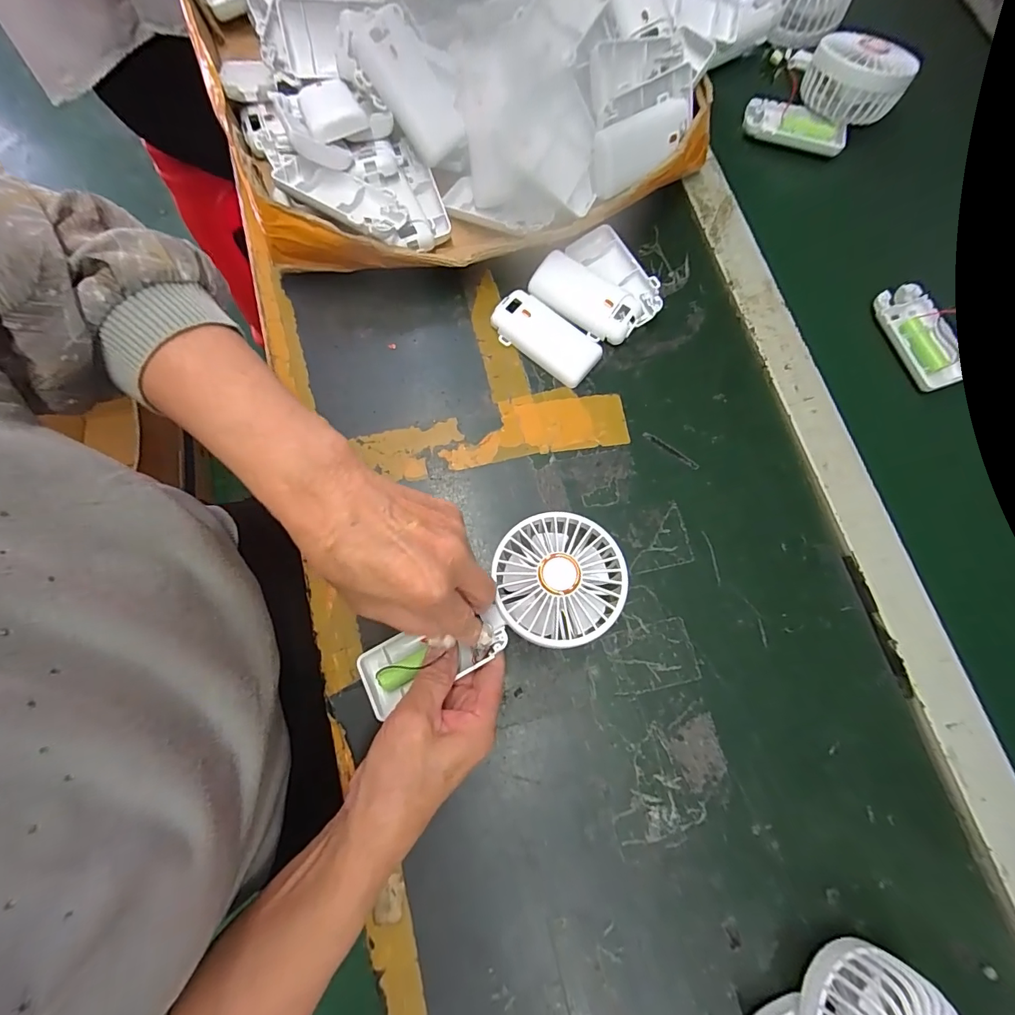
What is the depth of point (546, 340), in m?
0.366
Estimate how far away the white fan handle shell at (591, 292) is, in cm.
37.8
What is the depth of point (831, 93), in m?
0.387
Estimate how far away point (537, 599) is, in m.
0.281
